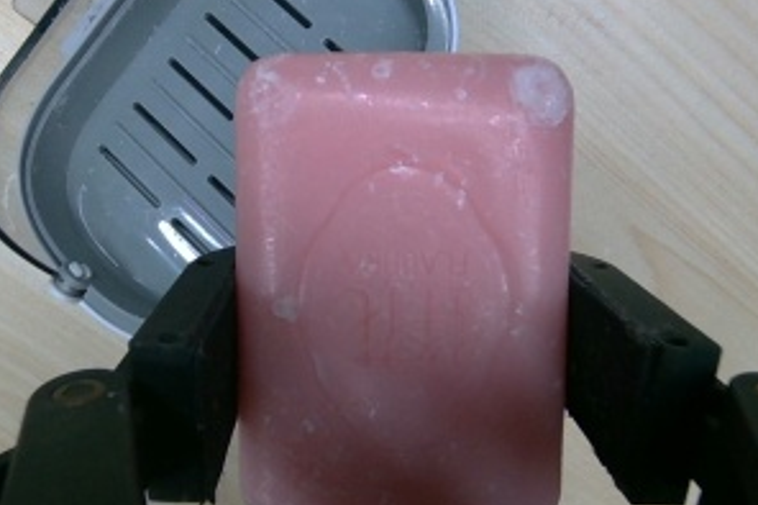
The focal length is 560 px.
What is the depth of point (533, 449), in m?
0.08
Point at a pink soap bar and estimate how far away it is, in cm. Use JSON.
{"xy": [405, 144], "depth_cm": 7.8}
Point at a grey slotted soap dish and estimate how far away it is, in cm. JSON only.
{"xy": [101, 147], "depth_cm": 15.9}
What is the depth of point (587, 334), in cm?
8.2
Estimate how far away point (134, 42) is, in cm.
15.3
